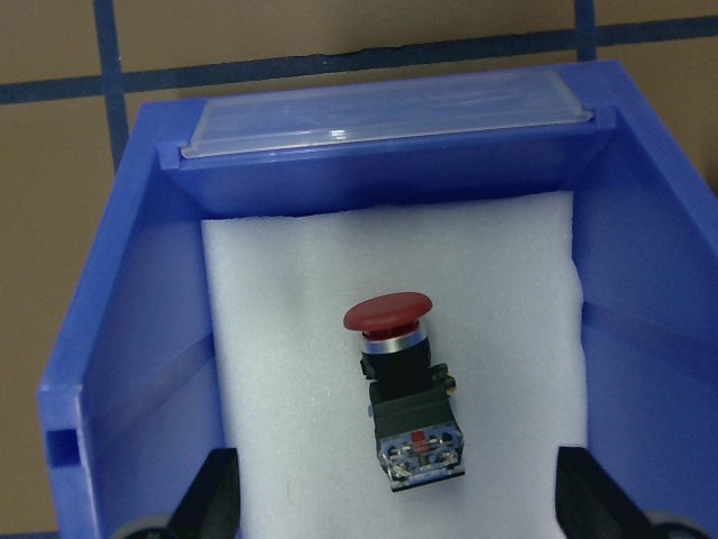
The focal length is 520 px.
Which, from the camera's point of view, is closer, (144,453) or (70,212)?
(144,453)

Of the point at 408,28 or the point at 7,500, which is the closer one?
the point at 408,28

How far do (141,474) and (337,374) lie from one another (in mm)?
99

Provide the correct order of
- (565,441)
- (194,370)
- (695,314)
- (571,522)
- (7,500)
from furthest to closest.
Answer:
(7,500) > (565,441) > (194,370) > (695,314) > (571,522)

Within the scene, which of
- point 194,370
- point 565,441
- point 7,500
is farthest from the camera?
point 7,500

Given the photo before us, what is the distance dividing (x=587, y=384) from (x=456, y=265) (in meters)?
0.084

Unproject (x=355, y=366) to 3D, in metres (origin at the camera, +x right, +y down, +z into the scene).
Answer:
(-0.003, 0.045, 0.244)

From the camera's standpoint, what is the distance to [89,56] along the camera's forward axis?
0.851 feet

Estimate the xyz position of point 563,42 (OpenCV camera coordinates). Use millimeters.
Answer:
(101, -115, 260)

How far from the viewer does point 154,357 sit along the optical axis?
182 millimetres

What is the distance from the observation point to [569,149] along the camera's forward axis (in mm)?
209

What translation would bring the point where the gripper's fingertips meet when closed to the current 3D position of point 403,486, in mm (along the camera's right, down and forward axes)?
(5, 33, 60)

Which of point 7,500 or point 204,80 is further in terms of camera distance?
point 7,500

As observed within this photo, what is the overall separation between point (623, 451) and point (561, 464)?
9.2cm

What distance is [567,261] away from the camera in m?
0.238

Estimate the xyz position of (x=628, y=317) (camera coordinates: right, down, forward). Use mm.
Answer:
(103, 18, 200)

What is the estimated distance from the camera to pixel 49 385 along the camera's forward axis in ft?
0.448

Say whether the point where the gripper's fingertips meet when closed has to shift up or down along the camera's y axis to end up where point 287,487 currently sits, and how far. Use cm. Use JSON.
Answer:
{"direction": "down", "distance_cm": 4.7}

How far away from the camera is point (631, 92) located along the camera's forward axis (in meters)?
0.201

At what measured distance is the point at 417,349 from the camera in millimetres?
215

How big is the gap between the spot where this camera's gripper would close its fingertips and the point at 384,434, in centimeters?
5.8

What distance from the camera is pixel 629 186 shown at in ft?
0.623

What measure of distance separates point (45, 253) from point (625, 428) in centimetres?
28.6

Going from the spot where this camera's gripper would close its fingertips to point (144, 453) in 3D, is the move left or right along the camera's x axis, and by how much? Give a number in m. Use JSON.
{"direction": "left", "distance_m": 0.084}

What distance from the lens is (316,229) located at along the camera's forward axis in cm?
23.7

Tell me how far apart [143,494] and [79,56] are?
0.214 metres

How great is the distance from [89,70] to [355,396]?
0.685ft
